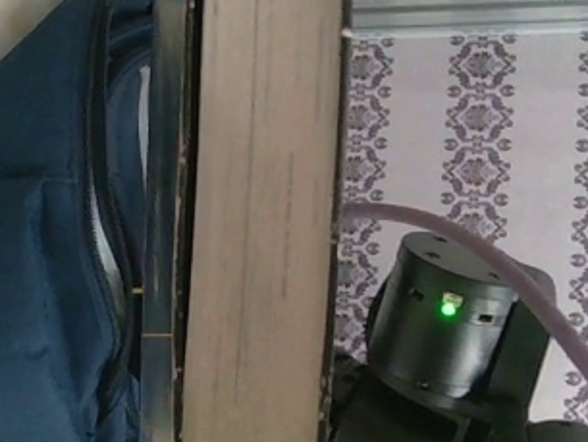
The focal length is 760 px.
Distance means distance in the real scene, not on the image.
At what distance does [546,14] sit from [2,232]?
26.58 inches

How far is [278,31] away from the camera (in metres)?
0.062

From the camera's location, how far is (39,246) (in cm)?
33.2

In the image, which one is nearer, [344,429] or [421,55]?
[344,429]

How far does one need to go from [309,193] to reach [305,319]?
11mm

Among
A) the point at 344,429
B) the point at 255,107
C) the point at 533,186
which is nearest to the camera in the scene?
the point at 255,107

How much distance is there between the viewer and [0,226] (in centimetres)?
32.5

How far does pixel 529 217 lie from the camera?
81.1cm

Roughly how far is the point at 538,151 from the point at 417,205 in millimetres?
138

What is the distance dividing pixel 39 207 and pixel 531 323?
0.703 feet

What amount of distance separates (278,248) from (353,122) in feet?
2.708

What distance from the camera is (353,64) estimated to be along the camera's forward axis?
89.0 centimetres

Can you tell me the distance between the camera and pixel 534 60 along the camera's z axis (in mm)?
837

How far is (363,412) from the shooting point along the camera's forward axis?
0.341m

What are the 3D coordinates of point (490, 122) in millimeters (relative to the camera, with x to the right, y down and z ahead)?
(212, -106, 838)

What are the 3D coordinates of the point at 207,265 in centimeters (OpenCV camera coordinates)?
(-0.7, 0.4, 6.4)

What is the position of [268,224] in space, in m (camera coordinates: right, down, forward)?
(-0.002, 0.000, 0.064)

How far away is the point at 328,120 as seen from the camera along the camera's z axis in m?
0.063

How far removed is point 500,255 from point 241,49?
0.284m

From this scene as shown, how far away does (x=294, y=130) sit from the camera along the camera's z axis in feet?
0.207

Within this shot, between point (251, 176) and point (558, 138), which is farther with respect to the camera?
point (558, 138)

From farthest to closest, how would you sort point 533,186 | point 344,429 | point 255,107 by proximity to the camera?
point 533,186, point 344,429, point 255,107

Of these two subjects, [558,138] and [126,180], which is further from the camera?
[558,138]
